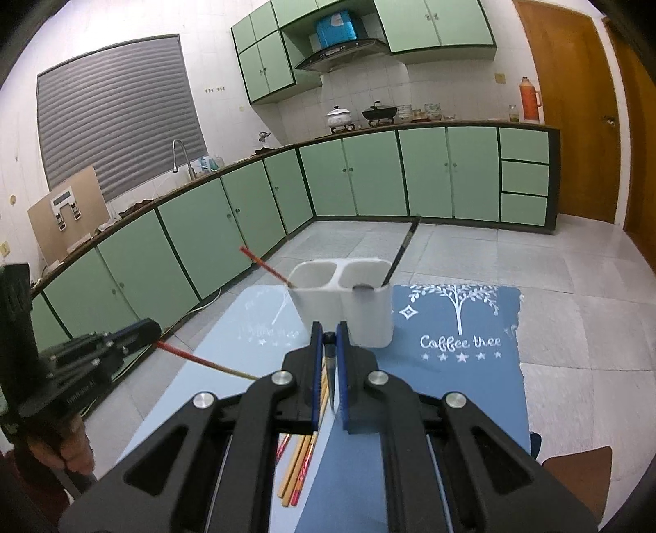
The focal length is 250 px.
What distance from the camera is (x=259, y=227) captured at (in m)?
1.844

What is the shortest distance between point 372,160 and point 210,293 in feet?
5.049

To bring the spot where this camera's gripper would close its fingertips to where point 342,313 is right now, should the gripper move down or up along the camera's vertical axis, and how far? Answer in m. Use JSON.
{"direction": "down", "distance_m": 0.028}

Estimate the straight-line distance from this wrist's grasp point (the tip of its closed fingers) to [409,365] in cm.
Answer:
25.5

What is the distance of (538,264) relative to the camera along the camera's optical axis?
1116 millimetres

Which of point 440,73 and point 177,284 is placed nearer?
point 177,284

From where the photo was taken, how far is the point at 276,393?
0.074 meters

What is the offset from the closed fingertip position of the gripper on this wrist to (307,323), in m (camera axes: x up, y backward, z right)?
(-0.050, -0.258, -0.035)

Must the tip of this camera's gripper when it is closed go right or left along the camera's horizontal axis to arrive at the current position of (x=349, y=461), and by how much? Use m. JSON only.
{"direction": "right", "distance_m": 0.023}

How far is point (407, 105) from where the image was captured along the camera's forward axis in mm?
1508

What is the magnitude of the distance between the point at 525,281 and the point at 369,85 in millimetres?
2079

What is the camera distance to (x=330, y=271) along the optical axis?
38.5cm

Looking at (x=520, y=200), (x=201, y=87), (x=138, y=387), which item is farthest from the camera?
(x=201, y=87)

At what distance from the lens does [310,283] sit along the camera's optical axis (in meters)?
0.396

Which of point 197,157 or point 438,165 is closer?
point 438,165

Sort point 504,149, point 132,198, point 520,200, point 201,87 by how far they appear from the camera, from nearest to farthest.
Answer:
1. point 504,149
2. point 520,200
3. point 132,198
4. point 201,87

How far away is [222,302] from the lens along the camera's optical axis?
5.137 feet

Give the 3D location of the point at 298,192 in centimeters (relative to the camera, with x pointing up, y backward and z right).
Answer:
(68.3, -219.8, -27.8)

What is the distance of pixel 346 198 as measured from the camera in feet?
7.008

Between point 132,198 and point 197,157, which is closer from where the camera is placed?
point 132,198

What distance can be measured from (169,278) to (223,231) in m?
0.486

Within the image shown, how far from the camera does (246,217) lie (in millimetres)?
1725

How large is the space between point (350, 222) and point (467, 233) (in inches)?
40.29

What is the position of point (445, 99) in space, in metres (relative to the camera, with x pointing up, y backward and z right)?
(1.437, -1.620, 0.989)

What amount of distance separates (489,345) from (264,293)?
47.9 centimetres

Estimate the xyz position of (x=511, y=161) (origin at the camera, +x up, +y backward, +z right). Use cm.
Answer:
(70.5, -122.9, 120.4)

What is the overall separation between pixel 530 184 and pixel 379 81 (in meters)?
1.566
